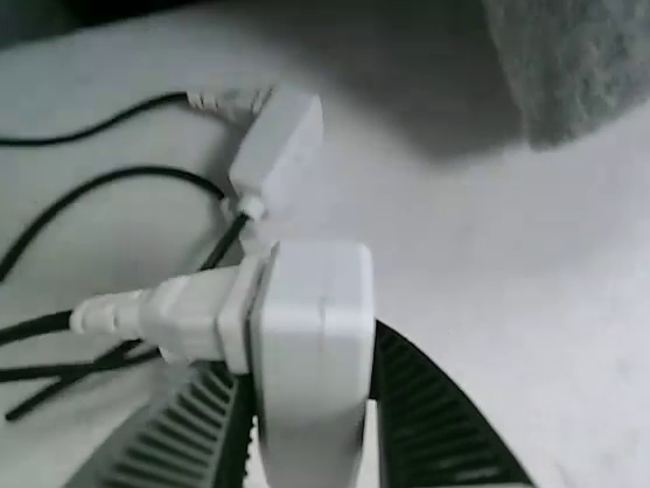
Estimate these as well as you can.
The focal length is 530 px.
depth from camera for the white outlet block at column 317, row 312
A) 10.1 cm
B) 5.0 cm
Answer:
A
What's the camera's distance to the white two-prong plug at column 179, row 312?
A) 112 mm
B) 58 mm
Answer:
A
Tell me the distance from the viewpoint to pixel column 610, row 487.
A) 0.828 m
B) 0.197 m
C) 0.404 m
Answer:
B
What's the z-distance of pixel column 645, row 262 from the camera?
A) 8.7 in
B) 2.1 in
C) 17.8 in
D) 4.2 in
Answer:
A
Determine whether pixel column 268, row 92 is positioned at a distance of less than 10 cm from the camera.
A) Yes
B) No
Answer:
B
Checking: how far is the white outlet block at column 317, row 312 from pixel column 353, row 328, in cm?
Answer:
0.7 cm
